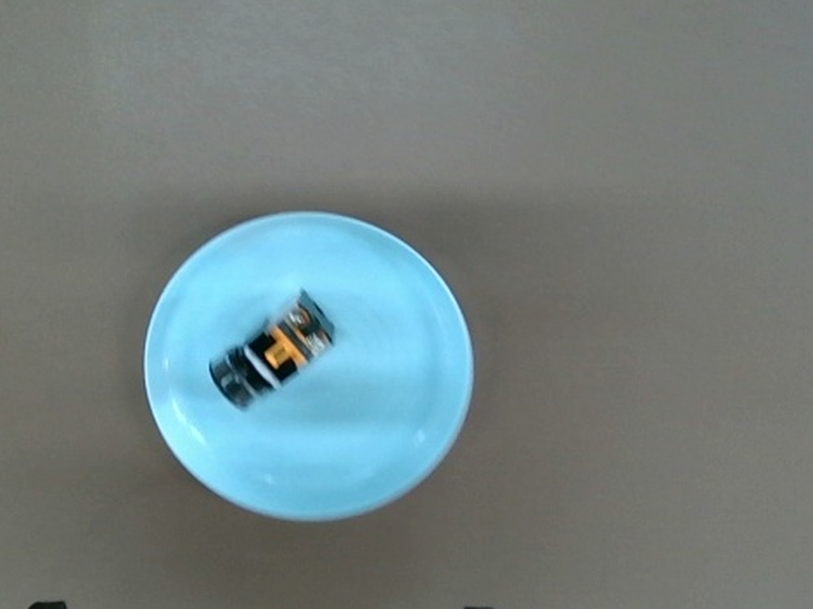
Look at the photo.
Question: I'm wondering whether the light blue plate is less wide than 10 cm.
Answer: no

Question: Please report the distance between the lens and the light blue plate. No need to be exact. Tell me briefly.
Answer: 40 cm from the camera.

